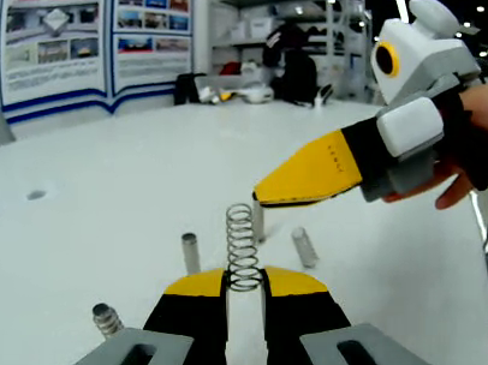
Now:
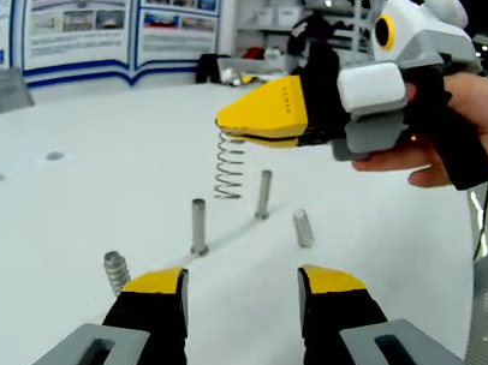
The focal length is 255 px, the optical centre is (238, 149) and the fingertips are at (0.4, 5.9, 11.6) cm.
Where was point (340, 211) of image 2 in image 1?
[341, 224]
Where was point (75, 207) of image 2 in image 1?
[61, 248]
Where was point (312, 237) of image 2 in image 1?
[315, 257]
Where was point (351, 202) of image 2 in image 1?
[351, 212]
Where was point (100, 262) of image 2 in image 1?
[89, 315]
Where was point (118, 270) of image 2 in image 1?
[109, 324]
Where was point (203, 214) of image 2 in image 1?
[195, 248]
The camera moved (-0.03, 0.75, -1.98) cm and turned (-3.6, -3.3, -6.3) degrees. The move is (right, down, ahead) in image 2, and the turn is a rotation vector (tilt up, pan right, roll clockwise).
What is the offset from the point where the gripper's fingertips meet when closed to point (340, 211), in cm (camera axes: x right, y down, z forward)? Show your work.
In image 1: (341, 224)
Lens distortion: too large to triangulate
Depth by eye: about 30.4 cm
Right of the camera: about 13.3 cm
Down from the camera: about 8.1 cm
Offset = (right, down, depth) - fingertips = (13.3, 8.1, 30.4) - (0.4, 5.9, 11.6) = (12.9, 2.2, 18.8) cm
Between the fingers? no
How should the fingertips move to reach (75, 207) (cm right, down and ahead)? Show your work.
In image 1: (61, 248)
Lens distortion: too large to triangulate
Depth by eye: about 26.2 cm
Right of the camera: about -20.0 cm
Down from the camera: about 7.1 cm
Offset = (right, down, depth) - fingertips = (-20.0, 7.1, 26.2) - (0.4, 5.9, 11.6) = (-20.4, 1.2, 14.6) cm
Between the fingers? no
